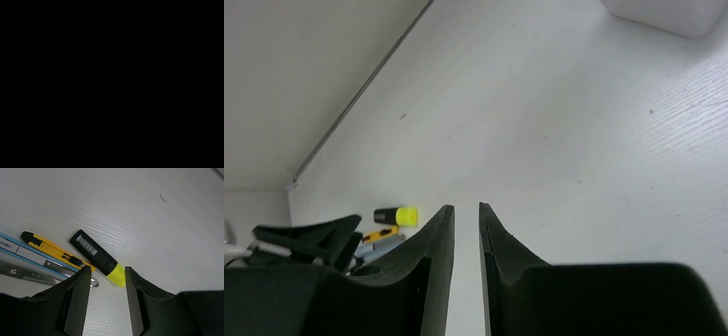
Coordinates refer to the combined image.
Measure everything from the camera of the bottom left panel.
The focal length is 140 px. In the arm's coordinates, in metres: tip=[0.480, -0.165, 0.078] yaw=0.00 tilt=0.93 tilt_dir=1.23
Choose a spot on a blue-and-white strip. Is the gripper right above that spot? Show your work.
Blue-and-white strip: at (17, 250)
Spot straight below the gripper: (95, 264)
Offset right in the image ≈ -0.092 m
Offset up in the image ≈ 0.021 m
Image right, in the arm's axes = (cos(yaw), sin(yaw)) = (cos(0.00), sin(0.00)) = (1.000, 0.000)
Image up, in the arm's axes = (-sin(yaw), cos(yaw)) = (0.000, 1.000)
Move = offset right × image right + offset up × image up = -0.092 × (1.000, 0.000) + 0.021 × (0.000, 1.000) = (-0.092, 0.021) m
Goal = tip + move = (0.480, -0.165) + (-0.092, 0.021) = (0.388, -0.144) m
Distance to move = √((-0.092)² + 0.021²) = 0.094 m
Lined up (within 0.02 m)? 0.094 ≥ 0.02, so no
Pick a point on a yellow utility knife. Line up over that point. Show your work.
Yellow utility knife: at (57, 253)
Spot straight below the gripper: (95, 264)
Offset right in the image ≈ -0.049 m
Offset up in the image ≈ 0.017 m
Image right, in the arm's axes = (cos(yaw), sin(yaw)) = (cos(0.00), sin(0.00)) = (1.000, 0.000)
Image up, in the arm's axes = (-sin(yaw), cos(yaw)) = (0.000, 1.000)
Move = offset right × image right + offset up × image up = -0.049 × (1.000, 0.000) + 0.017 × (0.000, 1.000) = (-0.049, 0.017) m
Goal = tip + move = (0.480, -0.165) + (-0.049, 0.017) = (0.431, -0.148) m
Distance to move = √((-0.049)² + 0.017²) = 0.052 m
Lined up before the move (within 0.02 m)? 0.052 ≥ 0.02, so no
